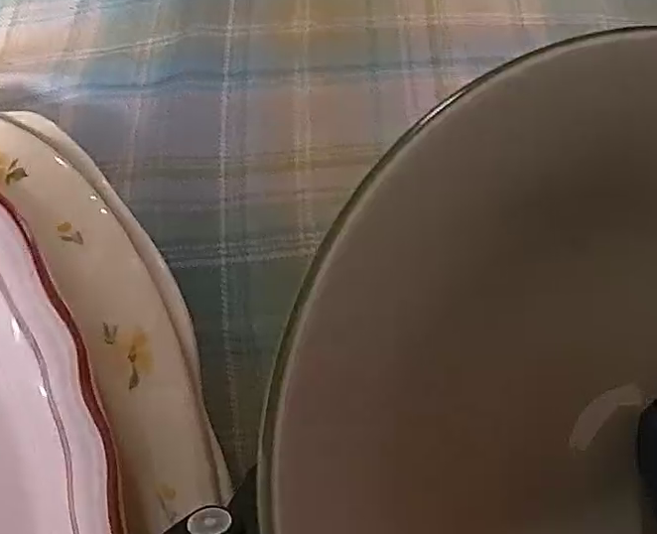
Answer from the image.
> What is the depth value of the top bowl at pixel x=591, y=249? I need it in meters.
0.100 m.
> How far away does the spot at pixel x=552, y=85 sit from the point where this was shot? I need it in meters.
0.077 m.
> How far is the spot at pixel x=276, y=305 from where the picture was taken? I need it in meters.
0.169 m.
